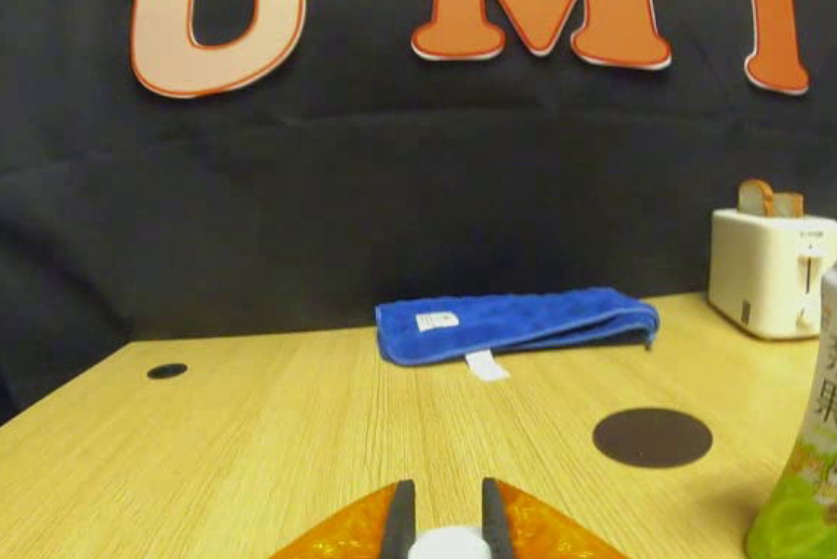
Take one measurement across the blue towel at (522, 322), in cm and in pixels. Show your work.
Actual span ≈ 34.5 cm
Edge pixels: (379, 335), (655, 310)
Span in the image = sqrt((655 - 379)^2 + (335 - 310)^2) = 277 px
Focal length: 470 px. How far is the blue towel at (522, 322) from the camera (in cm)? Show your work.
Depth = focal length * actual span / span in the image = 470 * 34.5 / 277 = 58.5 cm
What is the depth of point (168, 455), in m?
0.339
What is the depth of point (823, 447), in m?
0.137
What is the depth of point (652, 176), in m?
0.580
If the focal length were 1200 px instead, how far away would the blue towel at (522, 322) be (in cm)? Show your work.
Depth = focal length * actual span / span in the image = 1200 * 34.5 / 277 = 149.5 cm
